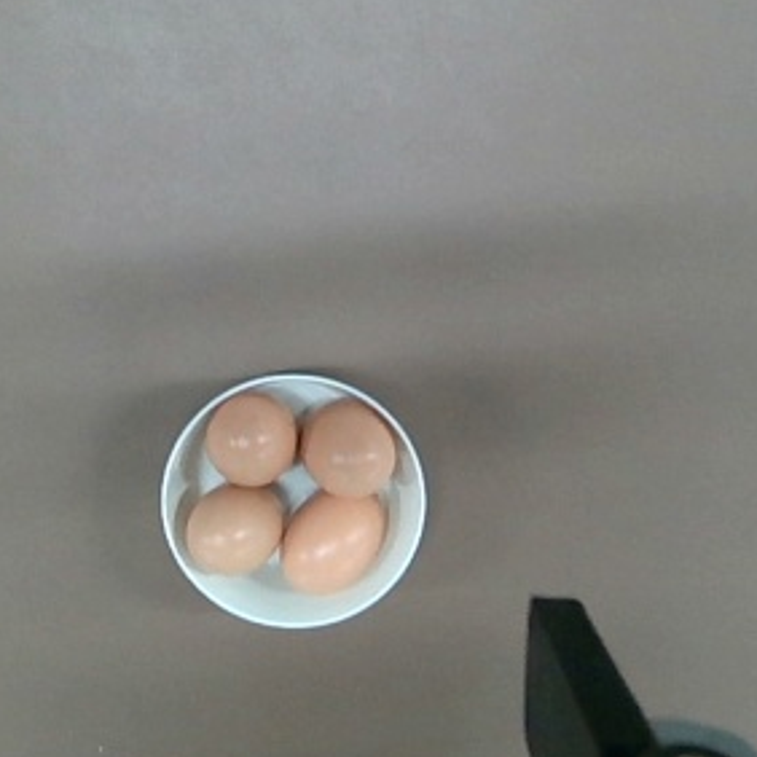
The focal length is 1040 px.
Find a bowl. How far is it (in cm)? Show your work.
Location: (259, 597)
Opposite edges: (162, 500), (425, 500)
Span in the image = 425 - 162 = 263 px
Actual span ≈ 12.2 cm
Depth = focal length × actual span / span in the image = 1040 × 12.2 / 263 = 48.2 cm
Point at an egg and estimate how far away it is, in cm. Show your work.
Location: (336, 532)
Opposite edges: (328, 590), (338, 497)
Span in the image = √((338 - 328)² + (590 - 497)²) = 94 px
Actual span ≈ 4.2 cm
Depth = focal length × actual span / span in the image = 1040 × 4.2 / 94 = 46.5 cm
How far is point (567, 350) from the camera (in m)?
0.506
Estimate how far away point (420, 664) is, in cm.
52.5
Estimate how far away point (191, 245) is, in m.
0.500
